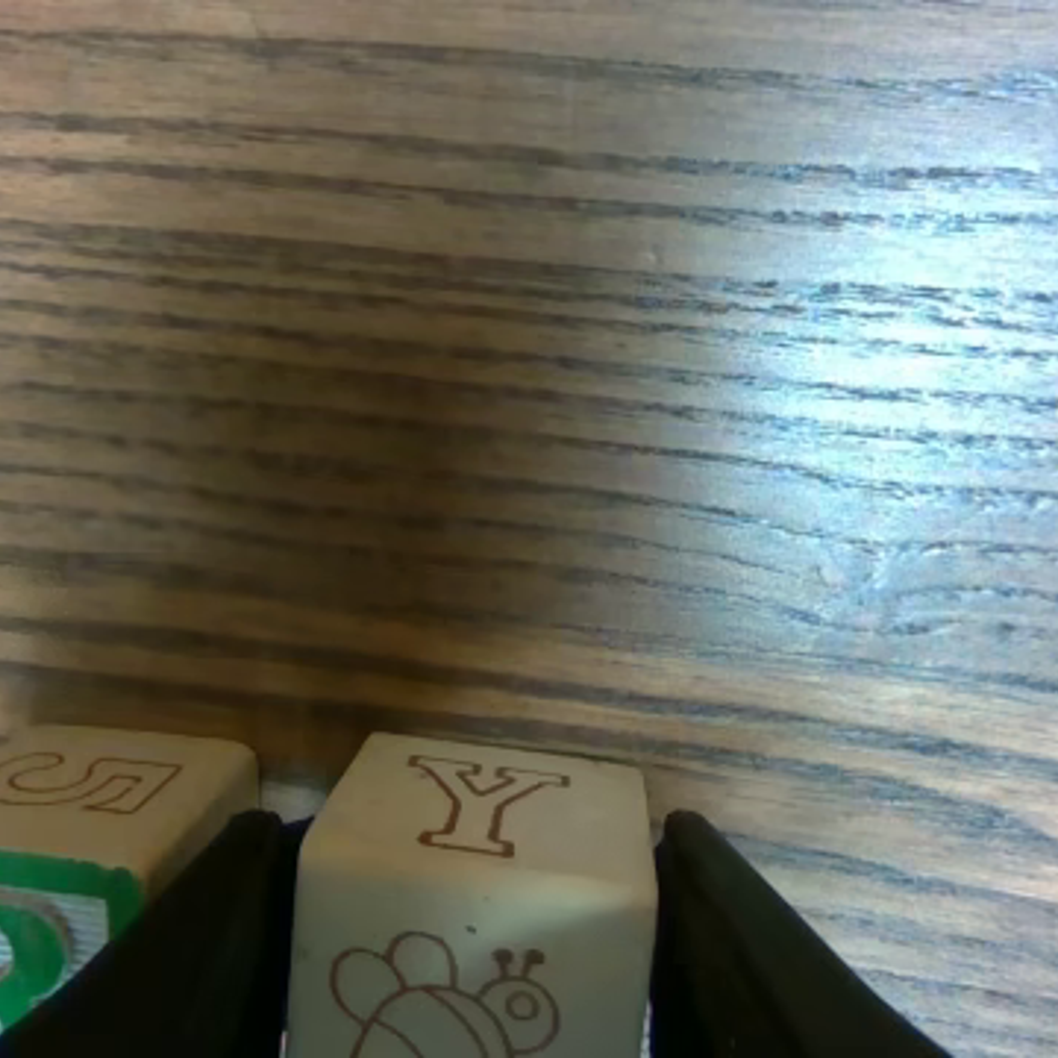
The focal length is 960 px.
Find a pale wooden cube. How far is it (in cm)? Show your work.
Position in the image: (480, 894)
Edge pixels: (298, 896), (653, 896)
Size in pixels = 653 - 298 = 355 px
Physical size ≈ 2.9 cm
Distance from the camera = focal length × physical size / size in pixels = 960 × 2.9 / 355 = 7.8 cm
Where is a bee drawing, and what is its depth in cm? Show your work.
Position in the image: (506, 1009)
Edge pixels: (333, 994), (548, 994)
Size in pixels = 548 - 333 = 215 px
Physical size ≈ 1.8 cm
Distance from the camera = focal length × physical size / size in pixels = 960 × 1.8 / 215 = 8.0 cm
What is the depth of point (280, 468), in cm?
10.7
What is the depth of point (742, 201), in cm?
9.6
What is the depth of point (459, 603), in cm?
10.6
